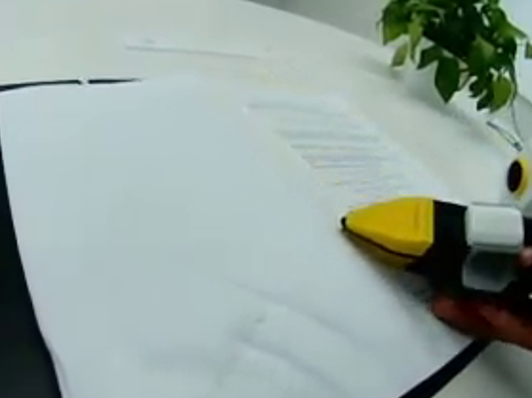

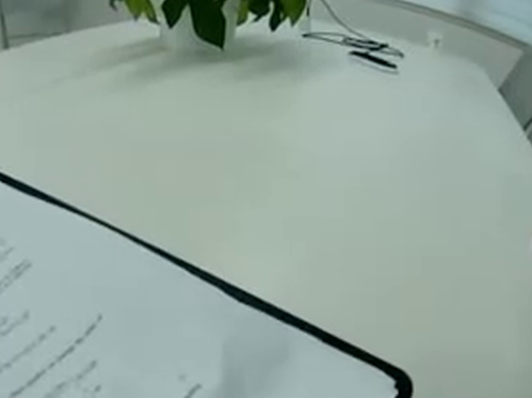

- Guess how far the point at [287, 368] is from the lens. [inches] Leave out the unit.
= 5.5
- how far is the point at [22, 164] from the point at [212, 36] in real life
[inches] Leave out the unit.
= 16.2
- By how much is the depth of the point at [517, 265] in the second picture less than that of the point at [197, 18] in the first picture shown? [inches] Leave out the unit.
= 16.3
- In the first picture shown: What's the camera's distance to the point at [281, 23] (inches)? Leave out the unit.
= 36.7
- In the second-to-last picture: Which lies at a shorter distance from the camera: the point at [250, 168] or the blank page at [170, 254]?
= blank page at [170, 254]
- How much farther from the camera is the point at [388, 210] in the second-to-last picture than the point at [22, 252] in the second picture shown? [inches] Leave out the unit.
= 1.4
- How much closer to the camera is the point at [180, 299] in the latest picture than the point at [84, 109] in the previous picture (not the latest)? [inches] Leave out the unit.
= 3.8
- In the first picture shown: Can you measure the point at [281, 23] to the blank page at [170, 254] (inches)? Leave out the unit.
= 35.0
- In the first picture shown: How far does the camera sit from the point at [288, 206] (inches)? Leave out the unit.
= 9.5
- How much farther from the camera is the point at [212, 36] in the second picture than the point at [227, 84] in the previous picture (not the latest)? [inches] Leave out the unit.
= 9.3
